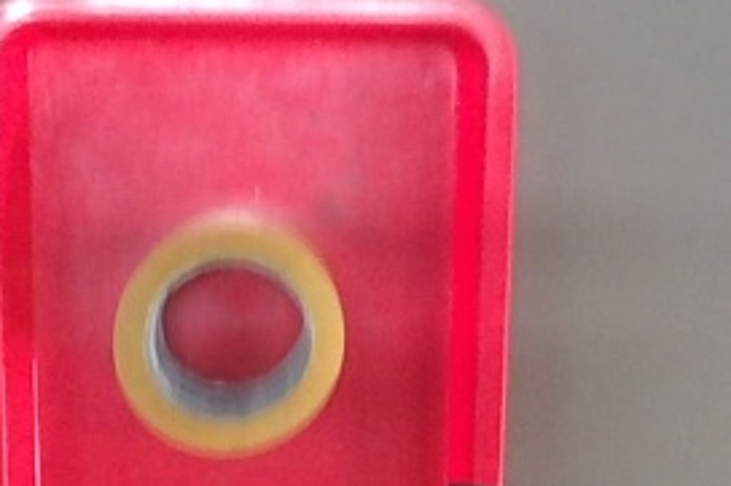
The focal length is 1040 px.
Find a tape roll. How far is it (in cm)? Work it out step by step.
Pixel: (216, 417)
Endpoints: (228, 213), (228, 455)
Size in pixels = 455 - 213 = 242 px
Actual size ~ 11.7 cm
Distance from the camera = focal length * actual size / size in pixels = 1040 * 11.7 / 242 = 50.3 cm
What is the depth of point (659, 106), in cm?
52.9
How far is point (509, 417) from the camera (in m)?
0.550
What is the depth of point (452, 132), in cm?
53.0
